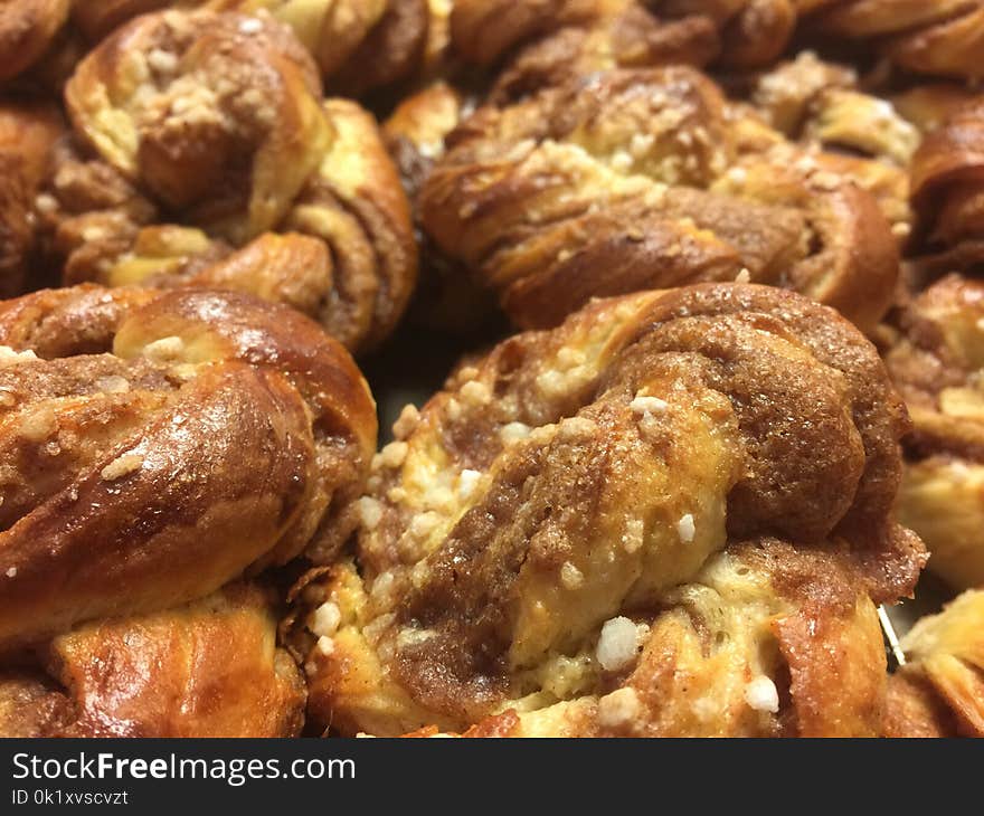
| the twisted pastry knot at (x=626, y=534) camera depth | 19 centimeters |
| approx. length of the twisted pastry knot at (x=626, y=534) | 9 centimeters |
